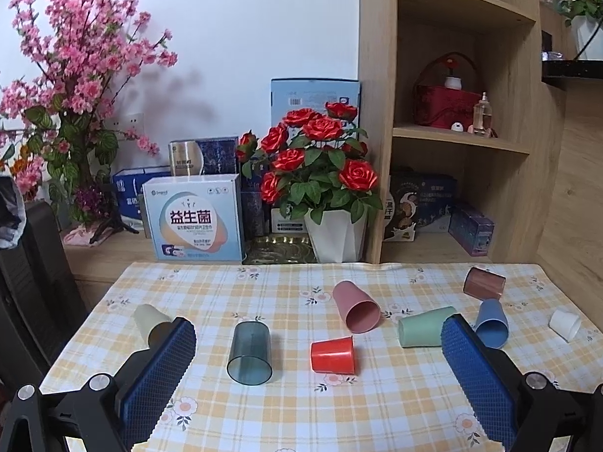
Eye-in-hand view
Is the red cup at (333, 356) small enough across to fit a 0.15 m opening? yes
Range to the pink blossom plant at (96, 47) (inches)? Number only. 24.2
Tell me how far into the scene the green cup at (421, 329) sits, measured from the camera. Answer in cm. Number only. 49.1
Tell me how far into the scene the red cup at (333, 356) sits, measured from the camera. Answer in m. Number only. 0.438
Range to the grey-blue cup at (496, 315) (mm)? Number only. 485
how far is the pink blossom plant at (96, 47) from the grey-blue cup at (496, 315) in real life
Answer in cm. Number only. 123.4
